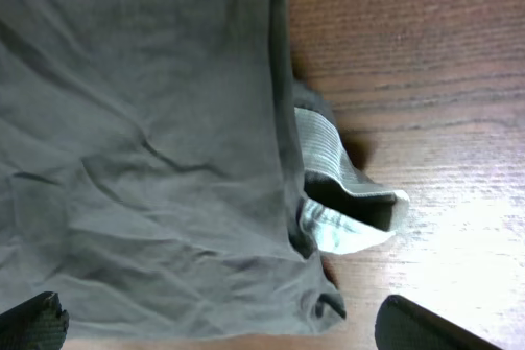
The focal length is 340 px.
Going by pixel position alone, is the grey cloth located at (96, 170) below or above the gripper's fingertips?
Above
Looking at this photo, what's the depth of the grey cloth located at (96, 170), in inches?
7.9 inches
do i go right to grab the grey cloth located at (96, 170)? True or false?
False
